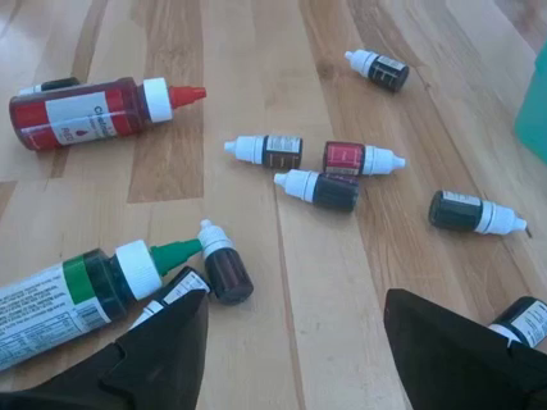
The red bottle at (67, 115) is approximately 32 mm in width.
At its longest, the red bottle at (67, 115) measures roughly 122 mm.
The vector from the green-labelled bottle at (9, 324) to the red bottle at (67, 115) has a length of 139 mm.
